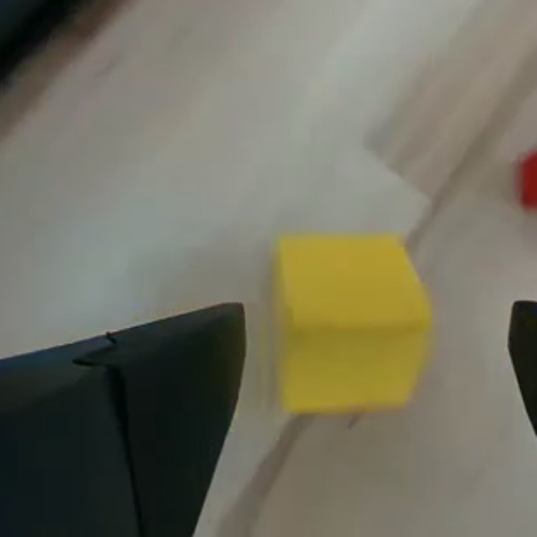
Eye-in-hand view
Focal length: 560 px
Grasp planning: width of the yellow cube at (x=353, y=311)? A rough figure will do. Answer: About 3 cm.
In this picture, how far from the camera is the yellow cube at (x=353, y=311)? A rough figure will do. Answer: 11 cm.
